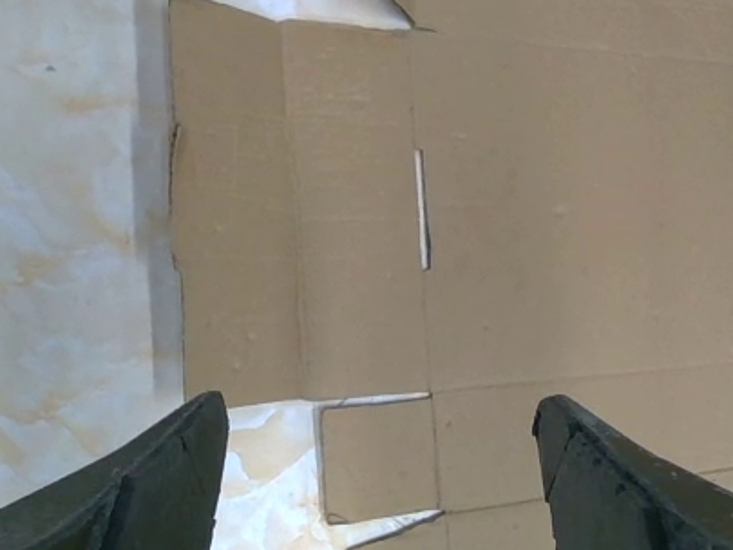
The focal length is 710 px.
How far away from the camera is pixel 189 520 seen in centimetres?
12.1

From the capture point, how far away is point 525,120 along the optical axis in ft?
1.238

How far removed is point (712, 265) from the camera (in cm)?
40.9

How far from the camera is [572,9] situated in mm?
393

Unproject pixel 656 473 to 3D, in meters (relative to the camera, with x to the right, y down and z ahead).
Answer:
(0.042, 0.029, 0.099)

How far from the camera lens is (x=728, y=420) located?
403 mm

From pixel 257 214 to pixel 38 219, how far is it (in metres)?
0.091

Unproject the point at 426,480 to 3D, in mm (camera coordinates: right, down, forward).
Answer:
(29, 101, 340)

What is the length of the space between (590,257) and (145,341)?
23.3 centimetres

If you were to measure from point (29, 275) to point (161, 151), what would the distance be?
0.252ft

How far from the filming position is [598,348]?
0.379 meters

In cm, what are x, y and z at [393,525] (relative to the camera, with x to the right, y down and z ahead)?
(1.3, 12.1, 33.3)

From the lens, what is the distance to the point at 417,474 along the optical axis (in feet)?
1.112

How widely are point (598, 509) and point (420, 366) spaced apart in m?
0.239

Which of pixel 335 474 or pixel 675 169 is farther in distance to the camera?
pixel 675 169

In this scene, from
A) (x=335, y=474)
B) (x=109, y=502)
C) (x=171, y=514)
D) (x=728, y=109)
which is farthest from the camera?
(x=728, y=109)

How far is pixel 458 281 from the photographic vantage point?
35.6 centimetres

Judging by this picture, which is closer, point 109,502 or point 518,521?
point 109,502

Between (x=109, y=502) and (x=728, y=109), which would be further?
(x=728, y=109)

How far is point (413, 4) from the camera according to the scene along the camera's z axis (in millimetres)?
363

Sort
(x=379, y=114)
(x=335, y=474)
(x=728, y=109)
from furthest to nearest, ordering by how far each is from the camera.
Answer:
(x=728, y=109)
(x=379, y=114)
(x=335, y=474)

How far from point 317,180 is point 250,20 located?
3.10 inches

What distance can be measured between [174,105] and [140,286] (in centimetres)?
8.2
